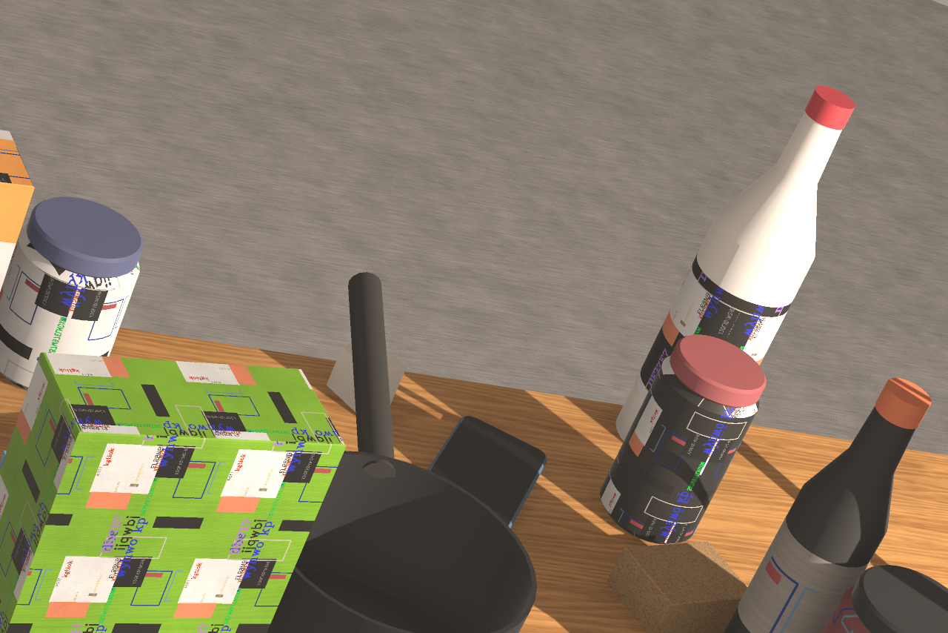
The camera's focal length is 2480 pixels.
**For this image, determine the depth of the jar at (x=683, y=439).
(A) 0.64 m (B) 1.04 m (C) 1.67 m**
(C) 1.67 m

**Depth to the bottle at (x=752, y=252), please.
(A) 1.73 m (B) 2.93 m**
(A) 1.73 m

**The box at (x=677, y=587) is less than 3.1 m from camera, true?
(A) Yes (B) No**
(A) Yes

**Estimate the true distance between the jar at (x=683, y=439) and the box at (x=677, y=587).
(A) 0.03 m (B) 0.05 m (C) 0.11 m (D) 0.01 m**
(C) 0.11 m

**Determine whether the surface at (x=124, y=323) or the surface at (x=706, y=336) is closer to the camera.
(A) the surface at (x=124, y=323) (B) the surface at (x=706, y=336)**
(B) the surface at (x=706, y=336)

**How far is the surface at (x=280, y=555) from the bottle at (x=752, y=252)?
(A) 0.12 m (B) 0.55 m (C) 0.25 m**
(B) 0.55 m

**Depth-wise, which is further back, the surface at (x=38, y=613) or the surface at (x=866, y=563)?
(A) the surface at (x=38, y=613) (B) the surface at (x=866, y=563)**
(B) the surface at (x=866, y=563)

